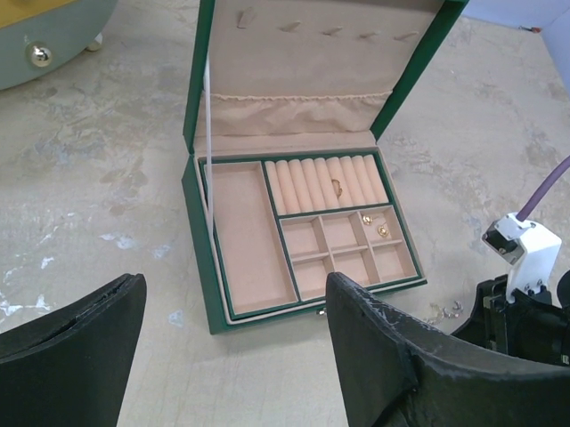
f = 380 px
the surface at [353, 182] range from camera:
0.435 m
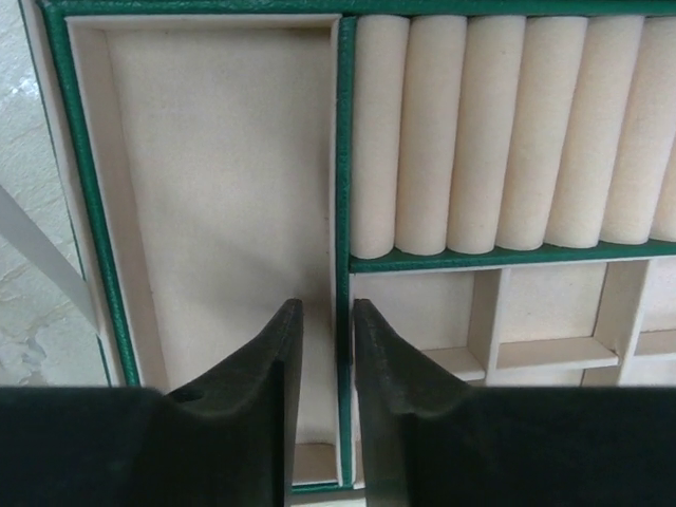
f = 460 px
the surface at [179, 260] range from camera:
0.145 m
